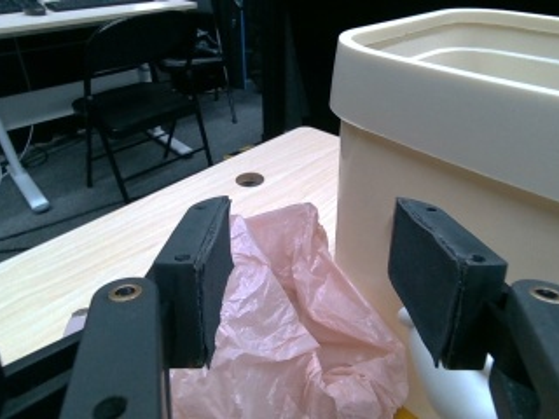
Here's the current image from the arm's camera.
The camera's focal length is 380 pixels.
> Work out how far the bag at x=294, y=323 is from the camera's viewpoint. Use cm. Just the number.
20.7
> What's the camera's distance to the spot at x=465, y=276 in cm? Just the number.
7.0
> Tell me the distance between the bag at x=294, y=323 and the spot at x=184, y=102. Use cm. Just the number.
152.2
> dist the spot at x=243, y=34 to the spot at x=428, y=48 in cm? Just the number.
243.9
> Could you estimate how far the spot at x=428, y=48 is from the camera in cm? Just the number.
26.2
> is the spot at x=184, y=102 nearer to camera compared to the spot at x=243, y=34
Write 1 for yes and 0 for no.
1
> In this picture, how far from the camera is the spot at x=294, y=145 in cm? Just the number.
77.6
> Looking from the camera, how much further away is the spot at x=18, y=114 than the spot at x=385, y=117 in cm? Just the number.
160.1
